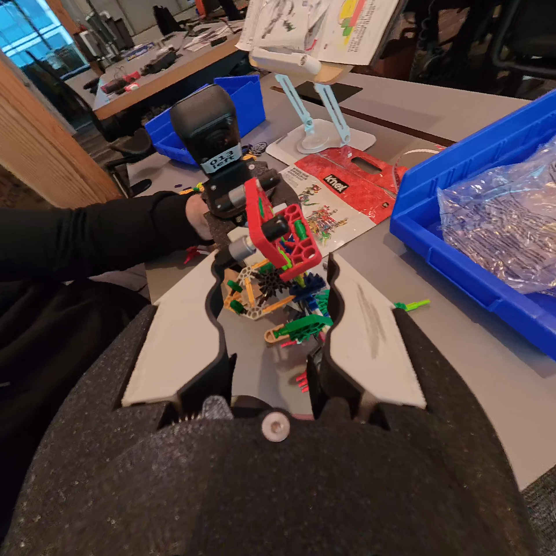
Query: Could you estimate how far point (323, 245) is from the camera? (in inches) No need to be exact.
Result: 14 inches or so.
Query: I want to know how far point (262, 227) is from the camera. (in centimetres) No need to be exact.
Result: It's 11 centimetres away.
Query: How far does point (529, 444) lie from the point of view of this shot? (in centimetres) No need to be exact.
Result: About 19 centimetres from the camera.
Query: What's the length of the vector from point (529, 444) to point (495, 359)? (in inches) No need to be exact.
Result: roughly 3 inches
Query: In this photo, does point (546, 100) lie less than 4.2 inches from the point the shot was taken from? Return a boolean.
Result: False
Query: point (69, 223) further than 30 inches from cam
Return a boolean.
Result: False
